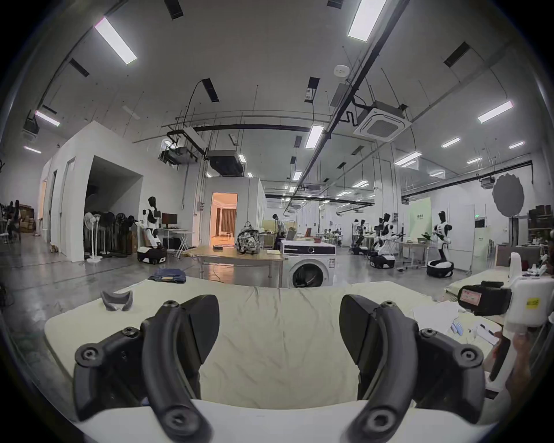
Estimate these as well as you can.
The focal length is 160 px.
Taking 20 m as the threshold, is point x=272, y=136 beyond it from the camera? -> No.
Does point x=151, y=229 appear deeper in the image than point x=180, y=221? -> No.
Guess how far point x=334, y=97 is from the lens. (Unit: m) Digits only. -> 4.14
Between point x=180, y=221 and point x=272, y=136, how far is it (m)? Digits only. -> 5.45
Q: distance between point x=334, y=97 and point x=270, y=182 (m)? Digits only. -> 5.69
